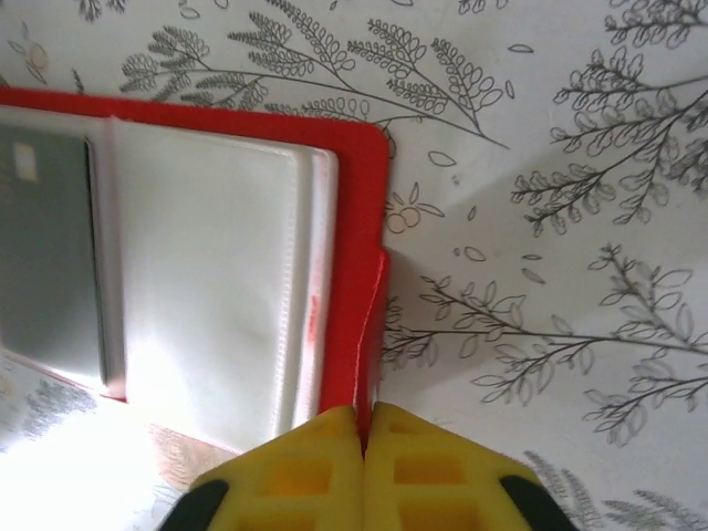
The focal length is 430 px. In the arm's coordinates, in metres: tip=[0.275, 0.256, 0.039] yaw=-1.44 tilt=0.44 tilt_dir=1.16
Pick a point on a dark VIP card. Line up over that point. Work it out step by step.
Dark VIP card: at (50, 304)
Going straight down, the gripper lands at: (398, 375)
Offset right in the picture ≈ -0.122 m
Offset up in the picture ≈ 0.011 m
Picture right, in the arm's axes = (cos(yaw), sin(yaw)) = (cos(-1.44), sin(-1.44)) = (0.130, -0.991)
Picture up, in the arm's axes = (-sin(yaw), cos(yaw)) = (0.991, 0.130)
Move = offset right · picture right + offset up · picture up = -0.122 · (0.130, -0.991) + 0.011 · (0.991, 0.130) = (-0.005, 0.122) m
Goal = tip + move = (0.275, 0.256) + (-0.005, 0.122) = (0.270, 0.378) m
Distance to move = √((-0.005)² + 0.122²) = 0.122 m
Lined up before the move (within 0.02 m)? 0.122 ≥ 0.02, so no
